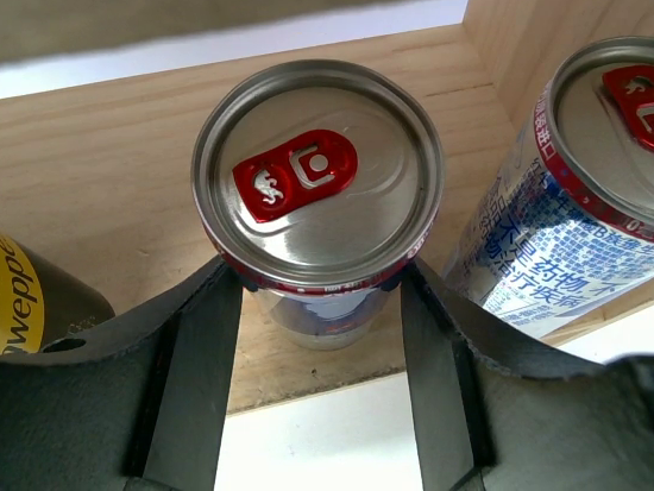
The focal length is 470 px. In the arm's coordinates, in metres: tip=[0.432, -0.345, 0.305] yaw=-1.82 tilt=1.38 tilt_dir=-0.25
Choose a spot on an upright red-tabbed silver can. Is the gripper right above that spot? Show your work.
Upright red-tabbed silver can: pixel (318, 176)
Where the gripper would land: (324, 264)
Error right in the picture ~ -0.002 m
Error up in the picture ~ 0.004 m
Picture right, in the arm's axes = (cos(yaw), sin(yaw)) = (cos(-1.82), sin(-1.82)) = (-0.247, -0.969)
Picture up, in the arm's axes = (-sin(yaw), cos(yaw)) = (0.969, -0.247)
Move = error right * picture right + error up * picture up = -0.002 * (-0.247, -0.969) + 0.004 * (0.969, -0.247) = (0.004, 0.001) m
Goal = tip + move = (0.432, -0.345) + (0.004, 0.001) = (0.436, -0.344) m
Distance to move = sqrt(0.004**2 + 0.001**2) = 0.004 m
Lined up (within 0.02 m)? 0.004 < 0.02, so yes
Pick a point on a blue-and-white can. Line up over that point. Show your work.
Blue-and-white can: pixel (559, 241)
Where the gripper would land: (324, 264)
Error right in the picture ~ 0.058 m
Error up in the picture ~ -0.008 m (as if seen from straight overhead; perspective puts the point's pixel above the landing spot)
Picture right, in the arm's axes = (cos(yaw), sin(yaw)) = (cos(-1.82), sin(-1.82)) = (-0.247, -0.969)
Picture up, in the arm's axes = (-sin(yaw), cos(yaw)) = (0.969, -0.247)
Move = error right * picture right + error up * picture up = 0.058 * (-0.247, -0.969) + (-0.008) * (0.969, -0.247) = (-0.022, -0.054) m
Goal = tip + move = (0.432, -0.345) + (-0.022, -0.054) = (0.410, -0.399) m
Distance to move = sqrt((-0.022)**2 + (-0.054)**2) = 0.058 m
Lined up before the move (within 0.02 m)? 0.058 >= 0.02, so no
